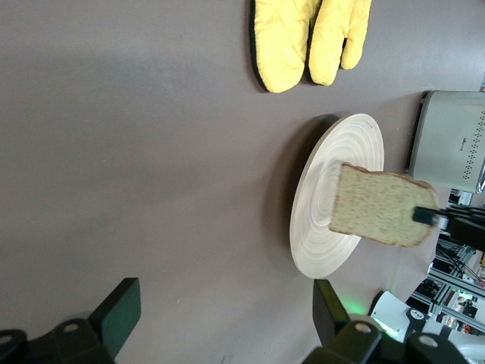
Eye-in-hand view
1. Would someone who claims the toast lies right of the image centre be mistaken?
[1] yes [2] no
2
2. Would the toast be on the left or right hand side of a person facing the camera head-on?
[1] left [2] right
1
